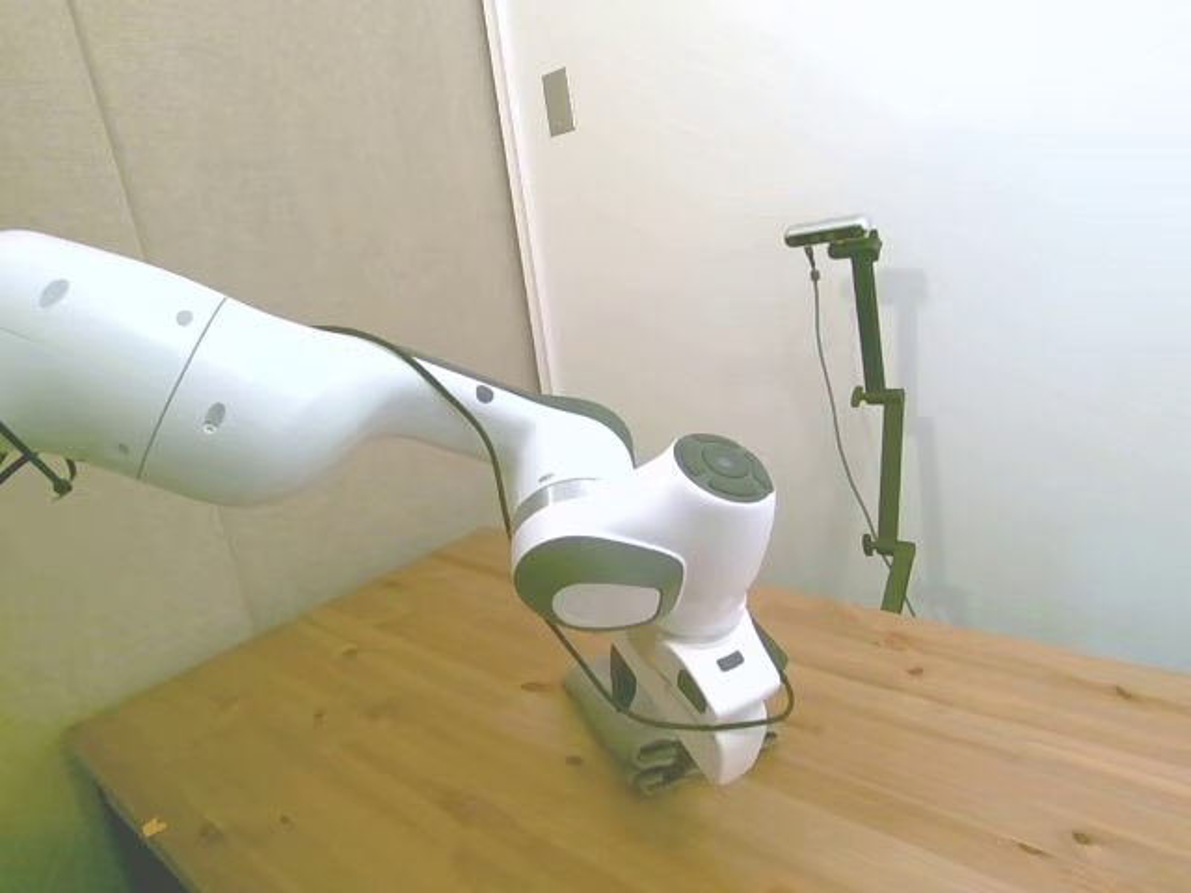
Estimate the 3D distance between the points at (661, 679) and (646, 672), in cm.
2.2
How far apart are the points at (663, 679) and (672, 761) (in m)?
0.092
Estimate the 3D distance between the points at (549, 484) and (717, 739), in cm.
22.3
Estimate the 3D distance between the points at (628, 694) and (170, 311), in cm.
51.9
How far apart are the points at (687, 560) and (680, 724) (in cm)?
18.7
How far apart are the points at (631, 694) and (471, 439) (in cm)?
32.7
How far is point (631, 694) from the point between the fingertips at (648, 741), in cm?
4.4
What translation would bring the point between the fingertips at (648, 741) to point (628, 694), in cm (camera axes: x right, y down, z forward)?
-1.9, -4.0, 1.3
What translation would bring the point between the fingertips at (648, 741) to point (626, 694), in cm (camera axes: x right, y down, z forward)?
-2.1, -4.0, 1.1
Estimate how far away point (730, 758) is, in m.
0.532
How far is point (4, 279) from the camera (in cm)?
33.1
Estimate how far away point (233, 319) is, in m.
0.372
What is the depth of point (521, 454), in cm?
53.6
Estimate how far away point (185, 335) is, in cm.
35.8
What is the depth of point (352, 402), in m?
0.410
